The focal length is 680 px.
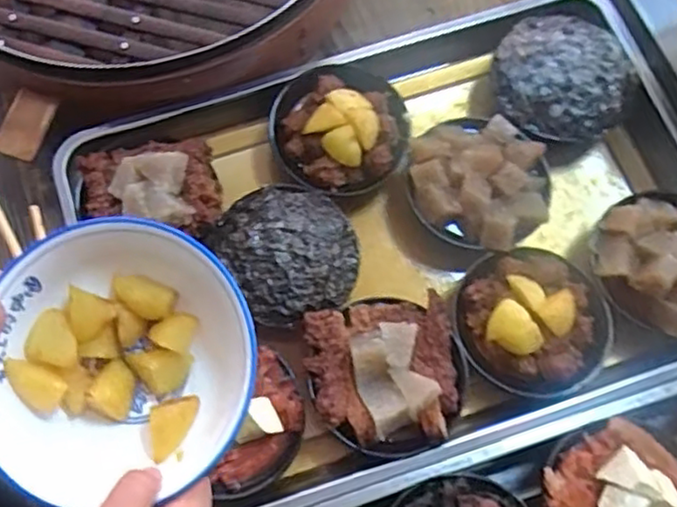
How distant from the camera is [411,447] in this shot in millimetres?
588

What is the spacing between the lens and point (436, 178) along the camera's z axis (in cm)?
65.3

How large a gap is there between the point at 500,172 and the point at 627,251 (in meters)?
0.133

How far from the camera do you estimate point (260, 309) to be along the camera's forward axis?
603 mm

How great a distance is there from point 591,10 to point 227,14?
1.238 ft

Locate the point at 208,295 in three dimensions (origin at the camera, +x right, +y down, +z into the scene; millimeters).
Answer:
(-80, 26, 409)

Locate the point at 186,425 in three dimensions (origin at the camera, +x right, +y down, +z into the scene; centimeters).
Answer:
(-8.9, 10.0, 38.9)

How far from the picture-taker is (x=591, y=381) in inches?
24.35

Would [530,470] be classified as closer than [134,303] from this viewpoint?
No

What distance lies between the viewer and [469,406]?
2.121 feet

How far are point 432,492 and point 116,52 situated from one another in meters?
0.499

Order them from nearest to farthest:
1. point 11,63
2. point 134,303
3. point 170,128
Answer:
1. point 134,303
2. point 11,63
3. point 170,128

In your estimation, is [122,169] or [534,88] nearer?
[122,169]

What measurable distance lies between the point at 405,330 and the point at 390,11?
38.9cm

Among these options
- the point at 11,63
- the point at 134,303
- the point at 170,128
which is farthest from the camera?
the point at 170,128

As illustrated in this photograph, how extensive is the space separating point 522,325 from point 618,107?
251mm

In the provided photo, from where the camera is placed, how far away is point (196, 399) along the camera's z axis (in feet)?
1.317

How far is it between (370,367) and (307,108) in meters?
0.257

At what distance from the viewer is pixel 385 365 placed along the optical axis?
1.918 ft

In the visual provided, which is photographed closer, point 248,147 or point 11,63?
point 11,63

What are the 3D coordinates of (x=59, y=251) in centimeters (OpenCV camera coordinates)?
(-16.3, -0.1, 38.0)

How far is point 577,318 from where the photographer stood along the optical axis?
2.050 feet

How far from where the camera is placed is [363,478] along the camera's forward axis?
57.9cm
